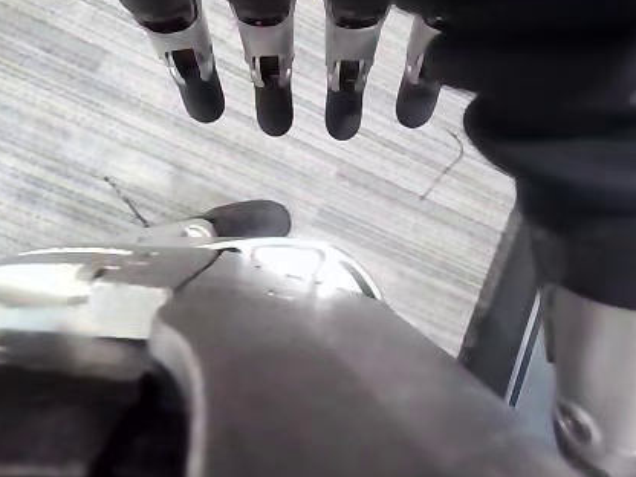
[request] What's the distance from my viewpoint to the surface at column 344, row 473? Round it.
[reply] Around 7 cm
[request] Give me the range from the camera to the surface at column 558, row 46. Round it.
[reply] Around 5 cm
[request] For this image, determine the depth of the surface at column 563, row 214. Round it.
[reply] Around 7 cm
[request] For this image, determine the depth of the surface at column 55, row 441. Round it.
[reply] Around 7 cm
